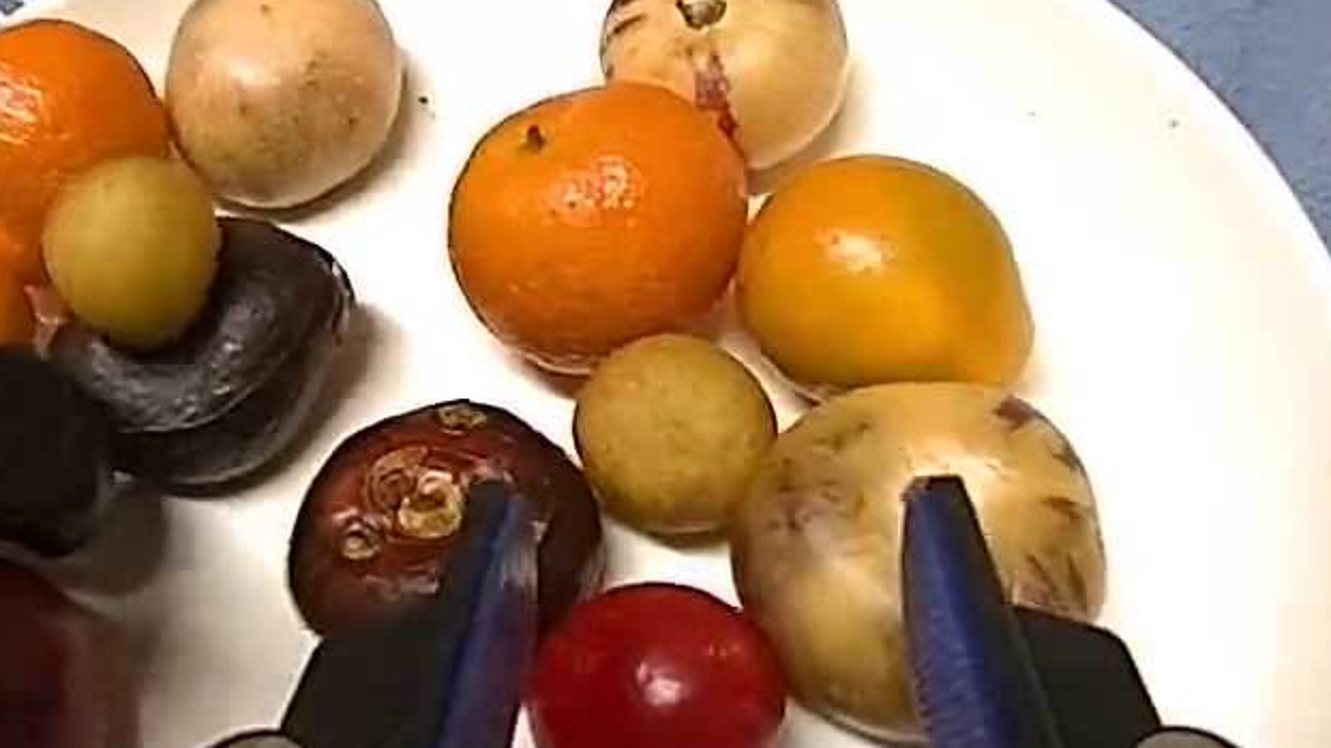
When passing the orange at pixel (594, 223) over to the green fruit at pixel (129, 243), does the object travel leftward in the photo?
Yes

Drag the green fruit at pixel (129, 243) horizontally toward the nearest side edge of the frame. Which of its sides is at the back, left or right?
Right

